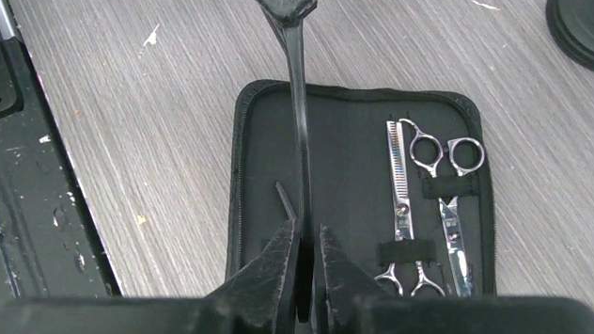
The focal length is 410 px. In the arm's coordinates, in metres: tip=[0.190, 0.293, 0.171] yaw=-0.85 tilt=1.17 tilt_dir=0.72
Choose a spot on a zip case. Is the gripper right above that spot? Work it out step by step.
Zip case: pixel (351, 114)
Spot straight below the gripper: (312, 271)
Error right in the picture ≈ 0.030 m
Error up in the picture ≈ 0.122 m
Picture right, in the arm's axes = (cos(yaw), sin(yaw)) = (cos(-0.85), sin(-0.85)) = (0.660, -0.751)
Picture up, in the arm's axes = (-sin(yaw), cos(yaw)) = (0.751, 0.660)
Move = error right × picture right + error up × picture up = 0.030 × (0.660, -0.751) + 0.122 × (0.751, 0.660) = (0.111, 0.058) m
New position = tip + move = (0.190, 0.293) + (0.111, 0.058) = (0.301, 0.351) m
Length of the move = √(0.111² + 0.058²) = 0.125 m
Lined up (within 0.02 m)? 0.125 ≥ 0.02, so no
